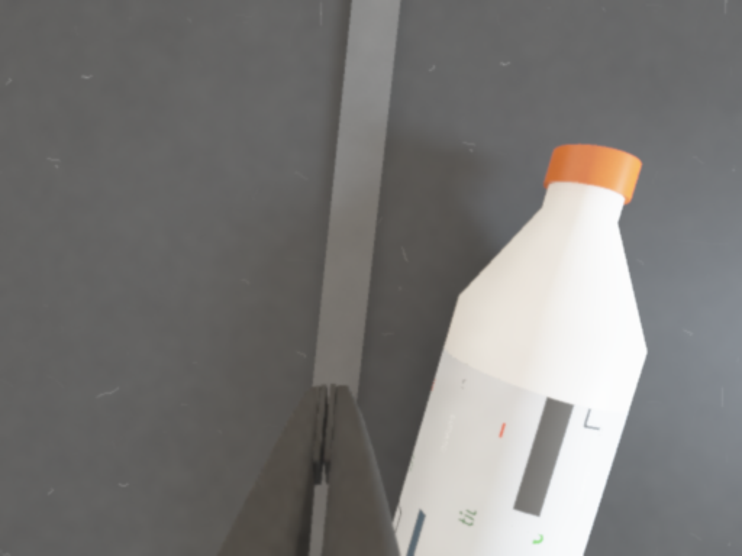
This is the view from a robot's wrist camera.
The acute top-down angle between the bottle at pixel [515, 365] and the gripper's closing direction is 72 deg.
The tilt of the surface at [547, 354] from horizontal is 20 deg.
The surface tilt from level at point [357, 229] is 0 deg.
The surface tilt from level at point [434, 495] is 58 deg.
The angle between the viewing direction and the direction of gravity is 5 deg.
